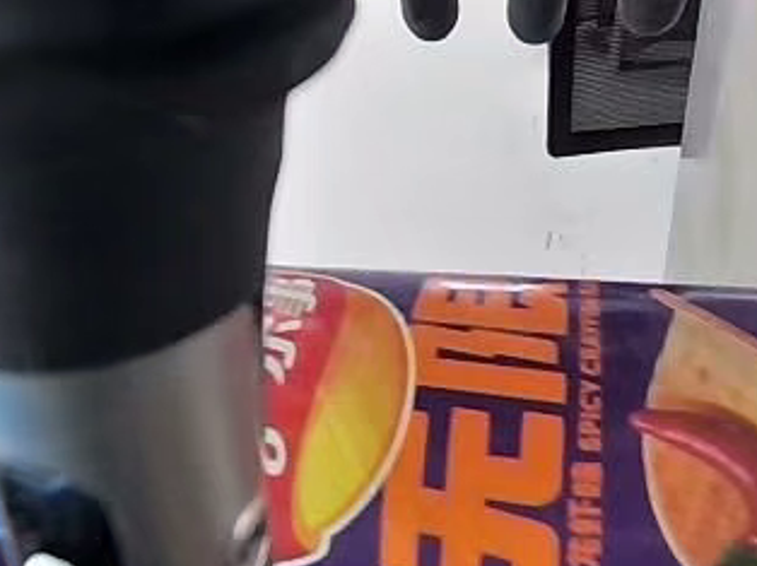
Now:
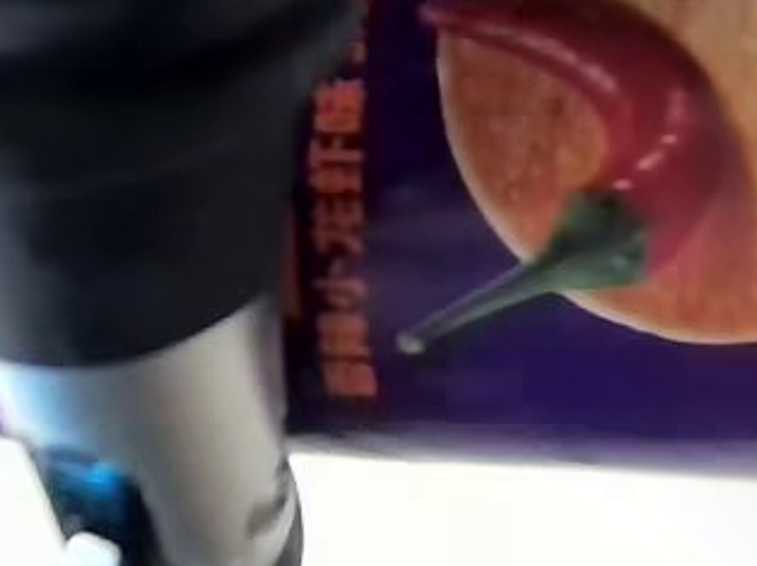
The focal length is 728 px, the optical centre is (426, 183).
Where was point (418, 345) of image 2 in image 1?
moved
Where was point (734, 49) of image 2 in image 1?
moved
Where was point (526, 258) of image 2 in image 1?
moved
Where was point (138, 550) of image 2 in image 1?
on the gripper
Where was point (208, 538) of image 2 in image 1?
on the gripper
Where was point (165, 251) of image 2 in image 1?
on the gripper
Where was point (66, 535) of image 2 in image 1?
on the gripper
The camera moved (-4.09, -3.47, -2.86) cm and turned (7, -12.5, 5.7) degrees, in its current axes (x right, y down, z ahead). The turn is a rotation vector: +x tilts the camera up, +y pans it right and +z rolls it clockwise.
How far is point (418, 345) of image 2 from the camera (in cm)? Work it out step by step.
Same point in image 1: it moved, so can't triangulate
Estimated depth ≈ 8.0 cm
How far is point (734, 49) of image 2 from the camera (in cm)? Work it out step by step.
Same point in image 1: it moved, so can't triangulate
Estimated depth ≈ 7.6 cm
